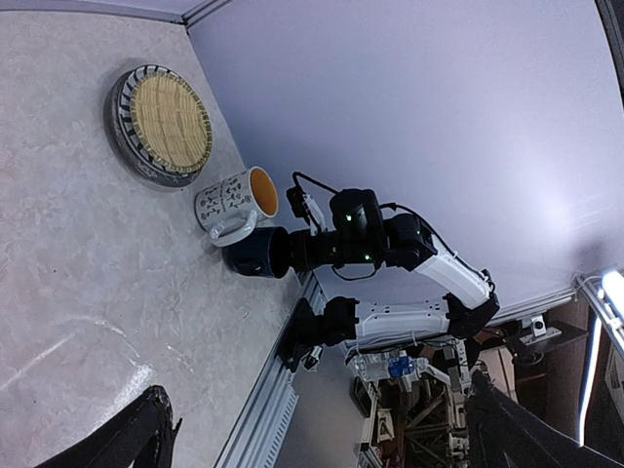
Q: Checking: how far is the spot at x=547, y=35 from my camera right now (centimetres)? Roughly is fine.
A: 55 cm or so.
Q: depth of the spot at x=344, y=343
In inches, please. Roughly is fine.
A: Depth: 39 in.
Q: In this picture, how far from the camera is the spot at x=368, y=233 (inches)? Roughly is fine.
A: The camera is 21 in from the spot at x=368, y=233.
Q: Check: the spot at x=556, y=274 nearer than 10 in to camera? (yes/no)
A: no
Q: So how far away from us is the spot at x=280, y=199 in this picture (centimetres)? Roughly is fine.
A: 86 cm or so.
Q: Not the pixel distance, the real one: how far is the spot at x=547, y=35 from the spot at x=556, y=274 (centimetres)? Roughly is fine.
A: My estimate is 60 cm.
